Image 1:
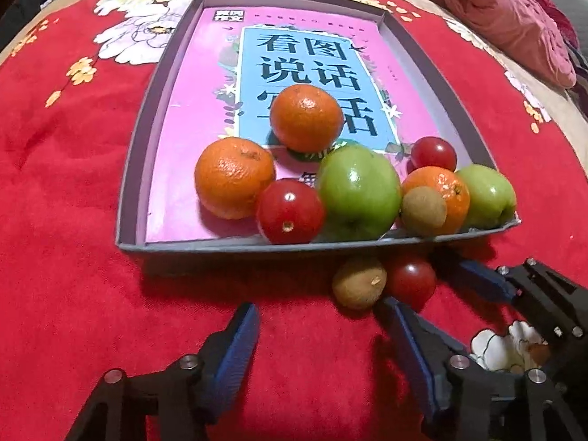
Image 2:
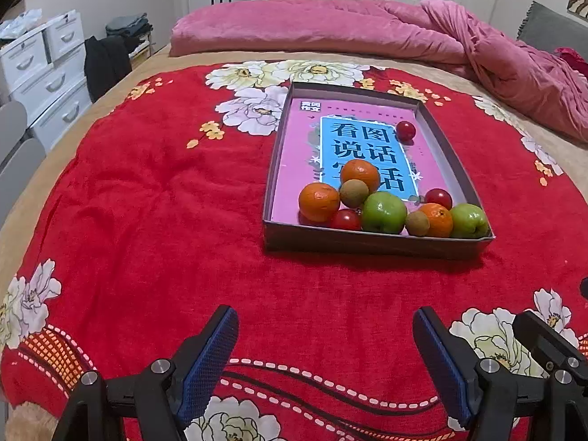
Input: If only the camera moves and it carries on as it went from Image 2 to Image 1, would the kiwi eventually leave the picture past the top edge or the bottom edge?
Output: The bottom edge
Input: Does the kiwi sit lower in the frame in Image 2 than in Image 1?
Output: No
